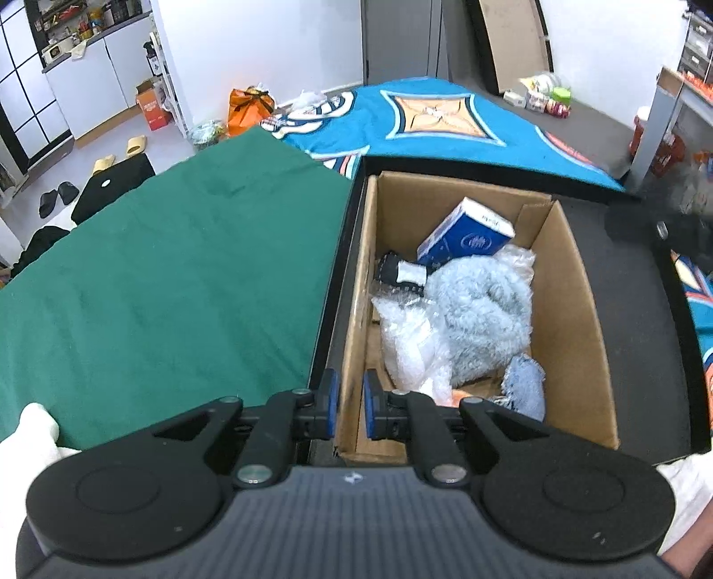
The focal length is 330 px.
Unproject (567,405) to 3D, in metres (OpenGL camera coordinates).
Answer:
(0.144, -0.072, -0.179)

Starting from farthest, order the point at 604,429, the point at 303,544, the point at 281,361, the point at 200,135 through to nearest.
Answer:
1. the point at 200,135
2. the point at 281,361
3. the point at 604,429
4. the point at 303,544

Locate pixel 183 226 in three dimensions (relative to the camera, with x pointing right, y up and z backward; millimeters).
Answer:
(-215, 91, -381)

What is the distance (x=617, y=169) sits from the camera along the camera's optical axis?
45.9 centimetres

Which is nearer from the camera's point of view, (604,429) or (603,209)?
(604,429)

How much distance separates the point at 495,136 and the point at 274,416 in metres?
0.534

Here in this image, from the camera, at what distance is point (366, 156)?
378 millimetres

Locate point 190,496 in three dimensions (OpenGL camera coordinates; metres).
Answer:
(-0.030, -0.037, -0.048)

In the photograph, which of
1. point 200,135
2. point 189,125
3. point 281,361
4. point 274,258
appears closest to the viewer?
point 281,361

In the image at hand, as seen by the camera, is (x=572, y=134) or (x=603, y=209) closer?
(x=603, y=209)

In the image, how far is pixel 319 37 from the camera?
1184mm

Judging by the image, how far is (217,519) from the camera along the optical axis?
1.75 inches

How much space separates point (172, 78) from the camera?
105.3cm

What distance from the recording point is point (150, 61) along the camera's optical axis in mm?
1051

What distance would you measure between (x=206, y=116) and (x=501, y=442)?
155.8 centimetres

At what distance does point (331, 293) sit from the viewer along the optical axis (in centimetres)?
27.3

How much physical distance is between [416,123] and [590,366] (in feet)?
1.514

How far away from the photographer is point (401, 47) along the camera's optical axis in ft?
3.817

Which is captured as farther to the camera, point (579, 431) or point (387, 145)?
point (387, 145)

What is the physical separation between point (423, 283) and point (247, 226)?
22.1 cm

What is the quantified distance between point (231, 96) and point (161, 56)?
1.571 feet

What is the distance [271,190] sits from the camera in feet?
1.326

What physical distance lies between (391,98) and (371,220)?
0.462 metres
